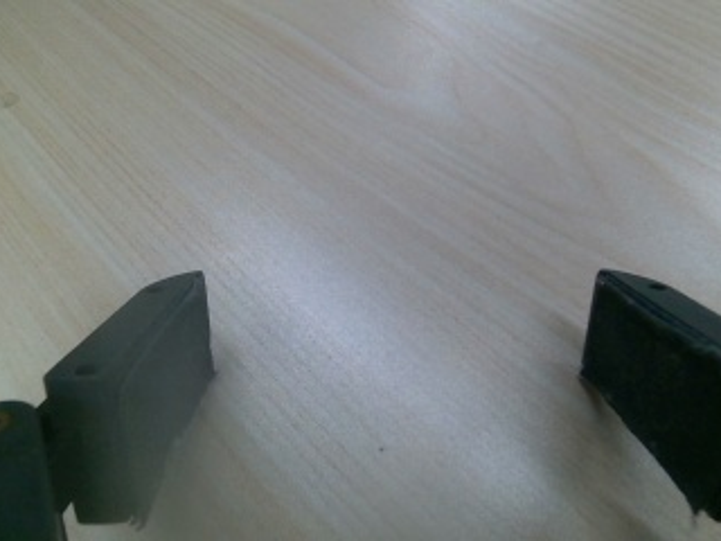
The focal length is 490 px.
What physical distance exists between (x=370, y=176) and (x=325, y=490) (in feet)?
0.250

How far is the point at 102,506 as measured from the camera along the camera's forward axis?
64mm

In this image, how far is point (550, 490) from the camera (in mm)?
93

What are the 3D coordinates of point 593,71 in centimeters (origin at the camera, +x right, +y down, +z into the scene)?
(7.1, -6.1, 14.9)

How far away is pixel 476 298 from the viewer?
11.2 cm

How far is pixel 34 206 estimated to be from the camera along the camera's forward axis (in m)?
0.124

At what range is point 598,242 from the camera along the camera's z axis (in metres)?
0.119

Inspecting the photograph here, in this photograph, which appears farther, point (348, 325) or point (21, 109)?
point (21, 109)

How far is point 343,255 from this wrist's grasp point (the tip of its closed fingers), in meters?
0.016

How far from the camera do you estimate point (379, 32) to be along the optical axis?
0.157m

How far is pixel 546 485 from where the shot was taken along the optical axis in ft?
0.306

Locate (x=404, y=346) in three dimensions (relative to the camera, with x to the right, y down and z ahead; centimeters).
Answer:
(1.0, 1.6, 10.6)

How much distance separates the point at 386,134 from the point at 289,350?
0.067 metres

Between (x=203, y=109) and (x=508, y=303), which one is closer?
(x=508, y=303)

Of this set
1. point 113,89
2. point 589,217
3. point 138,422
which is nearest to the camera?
point 138,422

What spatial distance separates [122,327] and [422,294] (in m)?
0.064

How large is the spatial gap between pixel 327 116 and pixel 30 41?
4.06 inches

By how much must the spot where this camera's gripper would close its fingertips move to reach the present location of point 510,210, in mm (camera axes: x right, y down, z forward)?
(30, -21, 11)

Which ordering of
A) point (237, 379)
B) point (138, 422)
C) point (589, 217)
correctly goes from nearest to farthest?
1. point (138, 422)
2. point (237, 379)
3. point (589, 217)

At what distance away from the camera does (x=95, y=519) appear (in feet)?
0.211

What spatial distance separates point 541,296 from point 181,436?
8.3cm

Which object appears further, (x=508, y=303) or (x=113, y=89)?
(x=113, y=89)

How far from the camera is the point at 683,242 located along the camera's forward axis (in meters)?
0.119

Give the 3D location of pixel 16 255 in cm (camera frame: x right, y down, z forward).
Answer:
(-8.3, -0.4, 11.7)

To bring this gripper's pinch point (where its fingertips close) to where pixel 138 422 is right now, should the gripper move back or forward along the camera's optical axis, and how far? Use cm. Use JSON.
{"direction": "back", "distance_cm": 4.7}

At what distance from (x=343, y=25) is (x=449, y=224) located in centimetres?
8.3

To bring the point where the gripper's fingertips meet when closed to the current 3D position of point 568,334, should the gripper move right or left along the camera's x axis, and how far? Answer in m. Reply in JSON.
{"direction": "right", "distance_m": 0.038}
